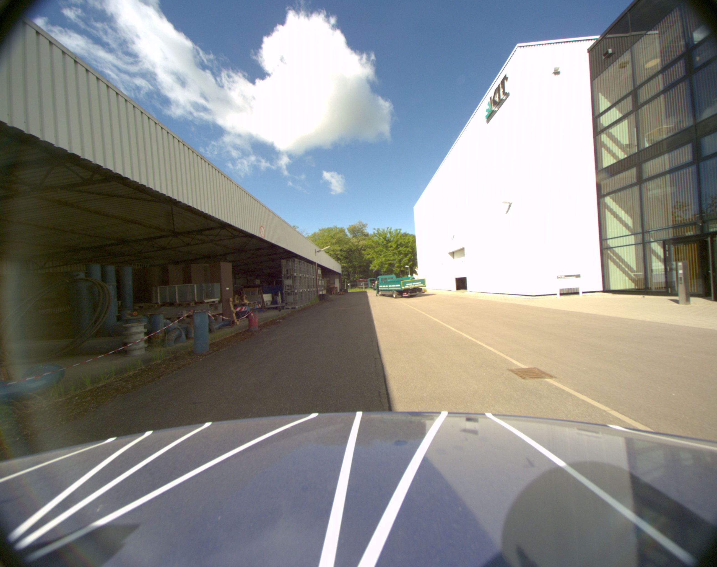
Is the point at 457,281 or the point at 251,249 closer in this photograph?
the point at 251,249

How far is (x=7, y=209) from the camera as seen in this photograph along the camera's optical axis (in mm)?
8718

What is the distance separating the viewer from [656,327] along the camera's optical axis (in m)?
6.68

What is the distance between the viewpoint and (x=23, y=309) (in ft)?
21.9

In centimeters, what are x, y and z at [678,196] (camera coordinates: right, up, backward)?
(1343, 377, -1063)

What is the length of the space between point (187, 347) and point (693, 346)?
1207 cm

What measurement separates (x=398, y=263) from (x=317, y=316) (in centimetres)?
4785

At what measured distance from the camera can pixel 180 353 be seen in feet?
21.0

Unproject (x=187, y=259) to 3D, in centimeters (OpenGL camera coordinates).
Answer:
(-1502, 233, -2200)

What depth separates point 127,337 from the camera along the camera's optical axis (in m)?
6.83

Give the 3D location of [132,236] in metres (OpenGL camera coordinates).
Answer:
(-12.27, 2.68, -13.61)

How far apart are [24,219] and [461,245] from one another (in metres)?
27.3

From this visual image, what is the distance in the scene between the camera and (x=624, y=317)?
27.1ft

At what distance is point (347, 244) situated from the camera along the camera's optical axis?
61500 millimetres

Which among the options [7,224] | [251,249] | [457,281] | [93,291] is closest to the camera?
[93,291]

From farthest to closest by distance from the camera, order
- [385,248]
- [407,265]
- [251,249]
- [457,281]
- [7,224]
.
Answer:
[385,248], [407,265], [457,281], [251,249], [7,224]

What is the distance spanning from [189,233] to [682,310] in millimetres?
21520

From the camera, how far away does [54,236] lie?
11743 millimetres

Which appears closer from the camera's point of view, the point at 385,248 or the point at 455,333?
the point at 455,333

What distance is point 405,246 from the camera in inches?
2463

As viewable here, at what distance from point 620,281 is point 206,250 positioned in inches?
1081

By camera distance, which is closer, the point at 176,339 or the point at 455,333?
the point at 176,339

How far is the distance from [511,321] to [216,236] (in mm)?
16830
